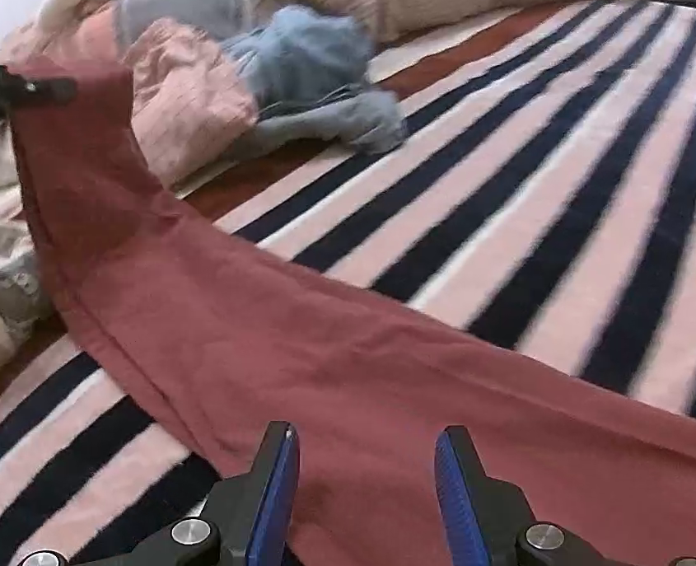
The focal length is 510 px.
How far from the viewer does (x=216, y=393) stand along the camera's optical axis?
261 millimetres

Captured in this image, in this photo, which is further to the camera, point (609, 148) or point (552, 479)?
point (609, 148)

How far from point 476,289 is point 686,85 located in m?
0.47

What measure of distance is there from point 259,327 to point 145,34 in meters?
0.48

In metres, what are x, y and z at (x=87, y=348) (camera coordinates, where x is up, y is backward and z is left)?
(-0.043, -0.316, 0.180)

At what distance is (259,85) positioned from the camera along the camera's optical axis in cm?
46.5

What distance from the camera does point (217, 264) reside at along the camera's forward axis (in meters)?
0.34

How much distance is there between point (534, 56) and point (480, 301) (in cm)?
52.5

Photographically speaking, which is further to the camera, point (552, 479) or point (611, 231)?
point (611, 231)

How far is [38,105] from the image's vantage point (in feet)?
0.98

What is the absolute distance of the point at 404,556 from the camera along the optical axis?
17.5 centimetres

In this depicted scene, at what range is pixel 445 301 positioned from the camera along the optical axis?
295mm

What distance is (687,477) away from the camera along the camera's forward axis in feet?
0.53

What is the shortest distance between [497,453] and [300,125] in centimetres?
36.5

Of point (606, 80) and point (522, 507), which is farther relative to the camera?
point (606, 80)

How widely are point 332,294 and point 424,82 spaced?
0.42 metres

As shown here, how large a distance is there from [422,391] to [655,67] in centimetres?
60.8

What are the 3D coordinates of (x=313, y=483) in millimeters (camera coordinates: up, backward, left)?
(-86, -206, 15)

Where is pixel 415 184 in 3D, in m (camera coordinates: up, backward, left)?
(0.082, -0.411, -0.055)

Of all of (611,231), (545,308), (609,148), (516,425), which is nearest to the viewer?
(516,425)

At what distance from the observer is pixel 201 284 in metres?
0.34

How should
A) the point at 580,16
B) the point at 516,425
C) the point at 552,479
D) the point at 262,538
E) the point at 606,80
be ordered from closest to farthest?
the point at 262,538 < the point at 552,479 < the point at 516,425 < the point at 606,80 < the point at 580,16

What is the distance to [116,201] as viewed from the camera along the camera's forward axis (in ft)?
1.22
